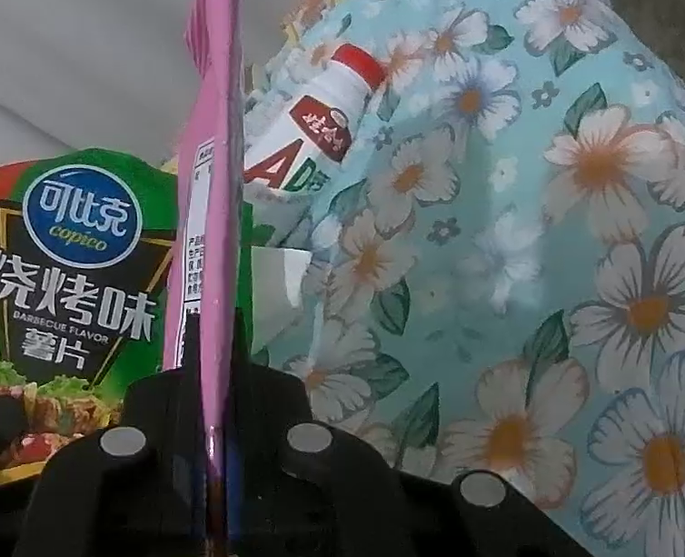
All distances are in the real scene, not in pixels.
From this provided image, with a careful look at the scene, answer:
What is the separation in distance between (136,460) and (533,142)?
23.2 centimetres

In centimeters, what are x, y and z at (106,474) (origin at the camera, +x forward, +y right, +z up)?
(7.2, -3.2, -2.9)

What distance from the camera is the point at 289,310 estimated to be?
300 millimetres

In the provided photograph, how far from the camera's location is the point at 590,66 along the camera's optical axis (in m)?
0.242

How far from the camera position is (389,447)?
0.236 meters

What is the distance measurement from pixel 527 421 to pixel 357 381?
92 mm

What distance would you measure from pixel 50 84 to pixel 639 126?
128.3cm

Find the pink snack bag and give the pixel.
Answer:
[215,159]

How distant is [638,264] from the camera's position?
19.3 cm

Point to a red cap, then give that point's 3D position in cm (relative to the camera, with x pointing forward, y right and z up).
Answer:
[359,66], at (35.5, 1.5, 13.9)

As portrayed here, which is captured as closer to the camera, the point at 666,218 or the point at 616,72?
the point at 666,218

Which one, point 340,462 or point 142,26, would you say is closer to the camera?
point 340,462

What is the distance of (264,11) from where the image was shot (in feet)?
3.761

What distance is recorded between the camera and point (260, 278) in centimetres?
31.2

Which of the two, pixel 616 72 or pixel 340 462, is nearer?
pixel 340 462

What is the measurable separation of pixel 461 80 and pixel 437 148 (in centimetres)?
4.6

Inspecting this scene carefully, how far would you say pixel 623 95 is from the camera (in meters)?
0.222

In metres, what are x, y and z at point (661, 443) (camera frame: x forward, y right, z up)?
(0.161, 0.109, -0.058)

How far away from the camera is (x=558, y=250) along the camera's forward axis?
0.728 feet
